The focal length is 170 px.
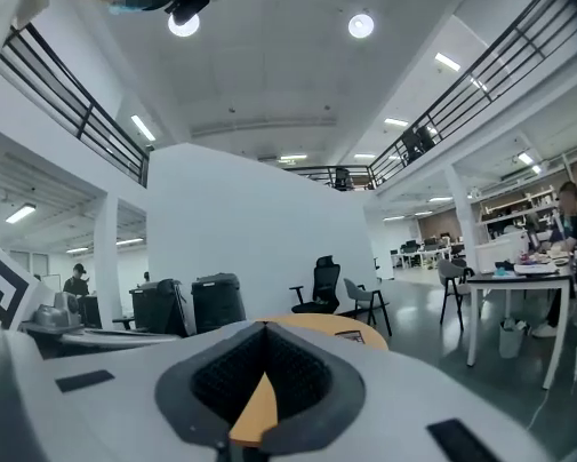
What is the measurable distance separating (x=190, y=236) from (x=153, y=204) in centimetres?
89.5

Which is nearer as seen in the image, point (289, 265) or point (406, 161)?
point (289, 265)

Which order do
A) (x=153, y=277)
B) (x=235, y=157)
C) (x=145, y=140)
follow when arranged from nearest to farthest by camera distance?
(x=153, y=277) < (x=235, y=157) < (x=145, y=140)

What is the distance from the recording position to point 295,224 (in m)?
2.74

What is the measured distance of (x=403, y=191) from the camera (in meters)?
3.77

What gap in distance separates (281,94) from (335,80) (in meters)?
1.49

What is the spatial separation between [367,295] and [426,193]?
4758 mm

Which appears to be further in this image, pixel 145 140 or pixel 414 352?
pixel 145 140

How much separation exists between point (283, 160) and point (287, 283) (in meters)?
5.51

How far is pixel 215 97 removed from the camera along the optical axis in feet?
12.05

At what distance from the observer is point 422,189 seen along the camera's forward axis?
4.30 meters

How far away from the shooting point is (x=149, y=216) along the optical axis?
230.8cm

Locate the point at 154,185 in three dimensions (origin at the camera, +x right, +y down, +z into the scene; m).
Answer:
(-2.264, -0.792, 2.411)

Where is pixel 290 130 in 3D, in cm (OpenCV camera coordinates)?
(12.4, -346.0, 552.9)

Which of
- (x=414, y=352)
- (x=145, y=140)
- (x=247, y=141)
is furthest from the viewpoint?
(x=247, y=141)

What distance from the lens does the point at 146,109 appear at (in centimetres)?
242.9

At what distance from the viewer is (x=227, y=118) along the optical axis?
14.639ft

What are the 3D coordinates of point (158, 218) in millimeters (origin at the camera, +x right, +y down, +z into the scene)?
(-2085, -205, 2334)

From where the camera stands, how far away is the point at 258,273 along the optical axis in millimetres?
2493

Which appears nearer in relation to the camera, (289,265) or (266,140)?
(289,265)

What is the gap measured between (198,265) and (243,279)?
0.72m

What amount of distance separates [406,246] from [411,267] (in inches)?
31.57

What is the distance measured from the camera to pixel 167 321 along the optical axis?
1.21 meters
